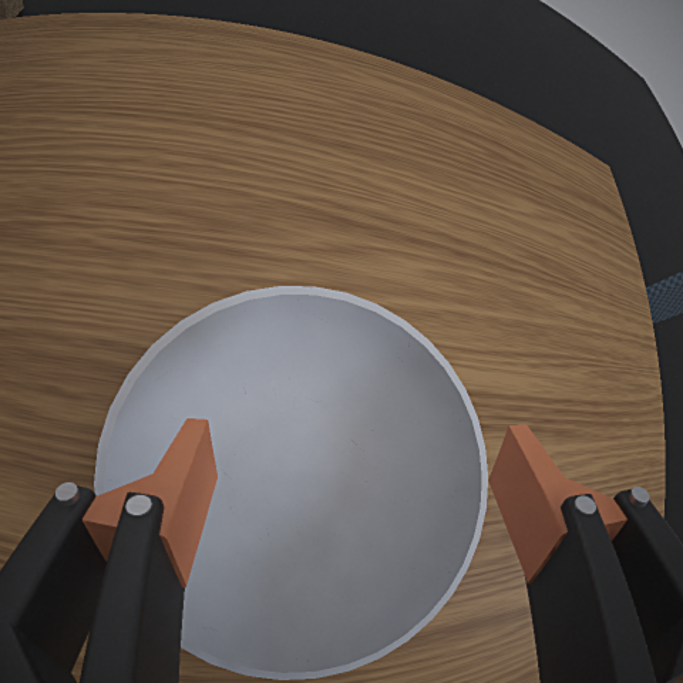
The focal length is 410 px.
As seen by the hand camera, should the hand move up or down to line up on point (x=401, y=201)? up
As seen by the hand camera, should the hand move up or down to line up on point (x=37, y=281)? up
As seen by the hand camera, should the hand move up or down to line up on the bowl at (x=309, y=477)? down
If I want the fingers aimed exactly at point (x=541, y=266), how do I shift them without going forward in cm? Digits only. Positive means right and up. [13.0, 0.2]
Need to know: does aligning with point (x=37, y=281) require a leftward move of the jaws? Yep.
